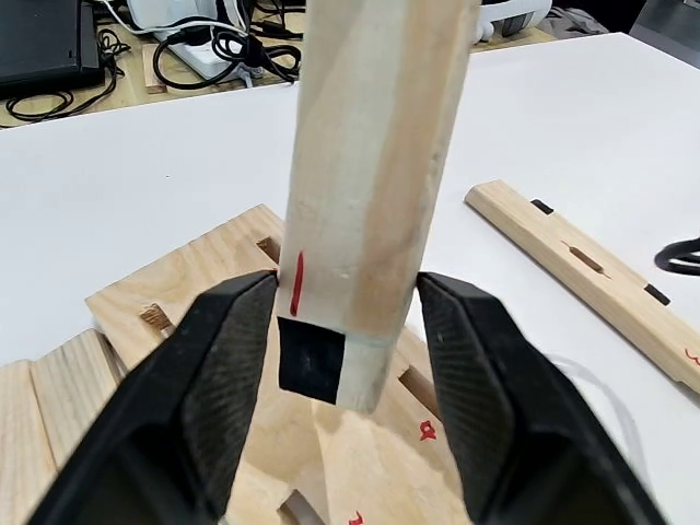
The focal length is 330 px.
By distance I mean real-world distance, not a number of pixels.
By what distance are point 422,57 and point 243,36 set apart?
44.4 centimetres

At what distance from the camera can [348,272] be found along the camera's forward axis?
0.100 metres

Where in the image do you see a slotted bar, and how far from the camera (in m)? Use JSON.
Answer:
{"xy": [591, 268], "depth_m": 0.266}

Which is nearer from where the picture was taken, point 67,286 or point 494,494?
point 494,494

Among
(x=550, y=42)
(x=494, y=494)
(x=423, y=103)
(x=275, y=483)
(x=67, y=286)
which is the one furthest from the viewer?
(x=550, y=42)

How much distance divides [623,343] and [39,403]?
377 mm

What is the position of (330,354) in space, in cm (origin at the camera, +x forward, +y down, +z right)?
(10.8, 2.7, -0.6)

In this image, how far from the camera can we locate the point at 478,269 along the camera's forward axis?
28.1 centimetres

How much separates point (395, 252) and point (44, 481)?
7.44 inches

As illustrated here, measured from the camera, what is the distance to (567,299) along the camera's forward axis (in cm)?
27.1

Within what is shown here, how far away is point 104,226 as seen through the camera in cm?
26.9

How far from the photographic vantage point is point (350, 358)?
0.108 m

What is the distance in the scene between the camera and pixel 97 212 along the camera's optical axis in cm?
27.8

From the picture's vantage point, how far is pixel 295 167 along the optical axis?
9.6 cm

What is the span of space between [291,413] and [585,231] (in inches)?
12.59

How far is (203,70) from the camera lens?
1.406ft

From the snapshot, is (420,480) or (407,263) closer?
(407,263)

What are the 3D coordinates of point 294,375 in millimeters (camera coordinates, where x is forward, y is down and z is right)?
(112, 35, -18)
